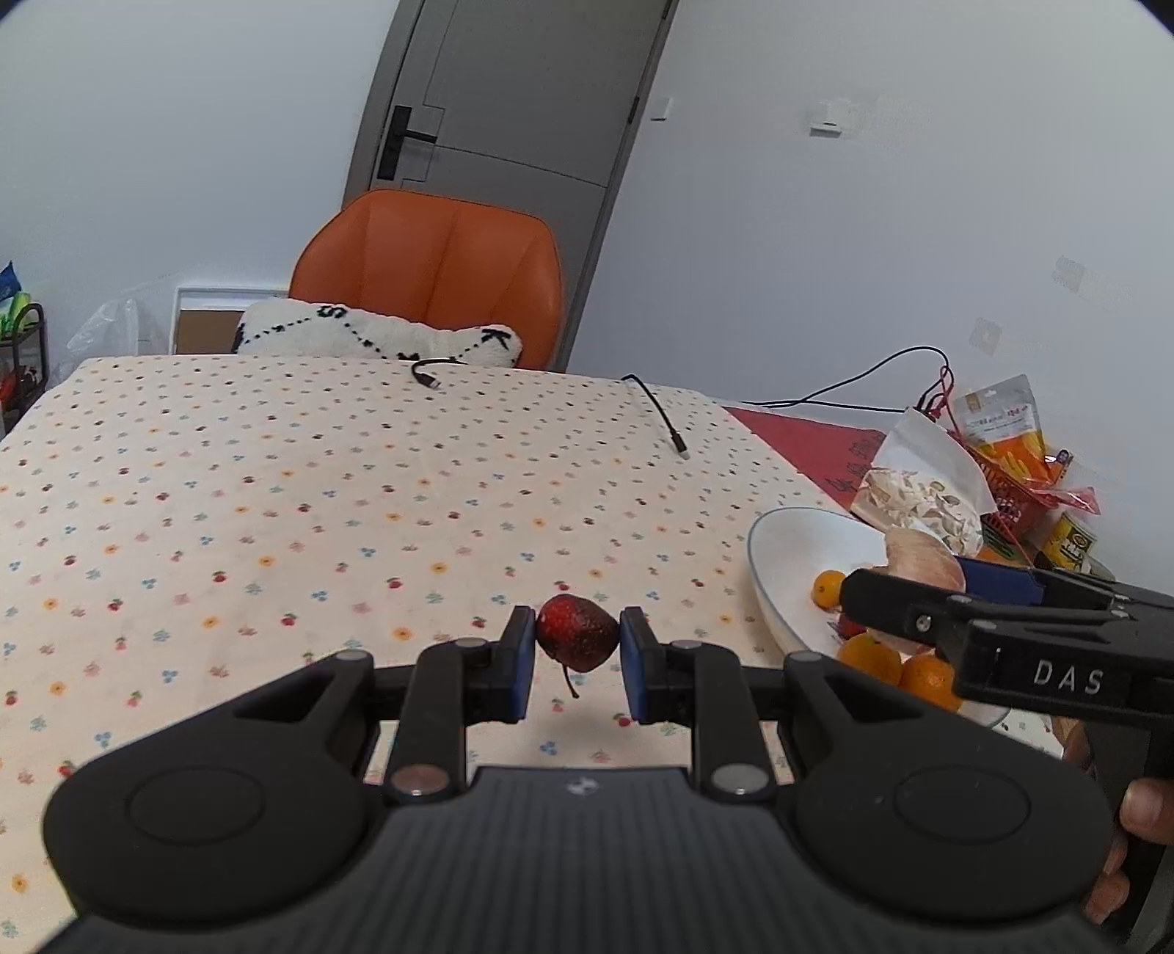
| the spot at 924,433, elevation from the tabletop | 106 mm |
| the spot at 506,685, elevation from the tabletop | 99 mm |
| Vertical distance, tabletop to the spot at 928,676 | 38 mm |
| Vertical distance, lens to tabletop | 181 mm |
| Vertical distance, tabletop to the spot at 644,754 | 0 mm |
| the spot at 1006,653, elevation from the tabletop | 131 mm |
